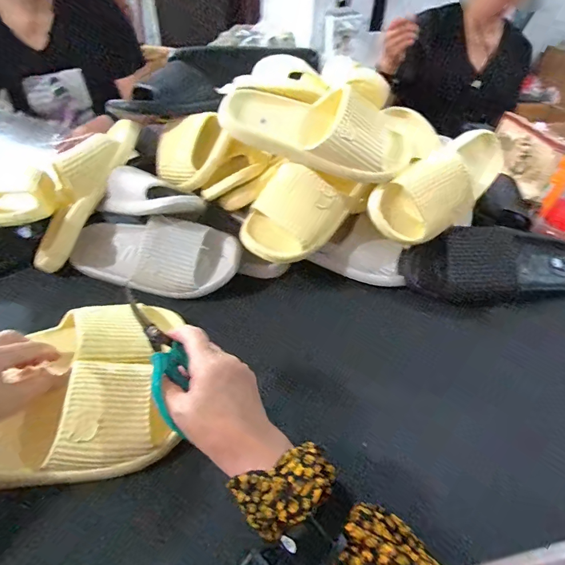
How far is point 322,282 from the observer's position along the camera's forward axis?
59.5cm

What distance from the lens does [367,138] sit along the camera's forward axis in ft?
1.52

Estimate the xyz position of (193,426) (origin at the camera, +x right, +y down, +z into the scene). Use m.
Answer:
(-0.071, 0.115, 0.297)

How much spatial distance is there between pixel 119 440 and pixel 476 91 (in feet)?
4.82

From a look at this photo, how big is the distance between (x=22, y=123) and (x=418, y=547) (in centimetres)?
123.4

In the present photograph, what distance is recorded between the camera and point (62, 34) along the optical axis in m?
1.04

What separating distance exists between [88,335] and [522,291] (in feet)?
1.99

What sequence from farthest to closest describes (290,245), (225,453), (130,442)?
1. (290,245)
2. (130,442)
3. (225,453)

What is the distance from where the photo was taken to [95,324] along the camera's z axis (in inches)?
16.27

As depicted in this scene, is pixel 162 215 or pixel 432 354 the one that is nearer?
pixel 162 215

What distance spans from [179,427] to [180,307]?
0.27 metres

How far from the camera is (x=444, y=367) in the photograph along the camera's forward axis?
58.4 cm

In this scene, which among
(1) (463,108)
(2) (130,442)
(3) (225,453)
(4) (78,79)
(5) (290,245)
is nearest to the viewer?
(3) (225,453)

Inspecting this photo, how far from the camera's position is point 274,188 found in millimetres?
517

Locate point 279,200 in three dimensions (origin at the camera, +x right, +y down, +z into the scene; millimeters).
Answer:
(-4, -117, 528)

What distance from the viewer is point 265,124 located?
489mm

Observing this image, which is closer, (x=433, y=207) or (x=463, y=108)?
(x=433, y=207)

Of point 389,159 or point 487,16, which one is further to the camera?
point 487,16

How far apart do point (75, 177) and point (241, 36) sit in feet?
7.69

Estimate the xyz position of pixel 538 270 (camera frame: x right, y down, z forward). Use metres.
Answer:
(0.391, -0.019, 0.567)

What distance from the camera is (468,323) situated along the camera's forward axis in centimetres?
58.0

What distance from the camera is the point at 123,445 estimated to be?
0.35 meters

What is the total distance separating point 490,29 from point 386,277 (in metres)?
1.10
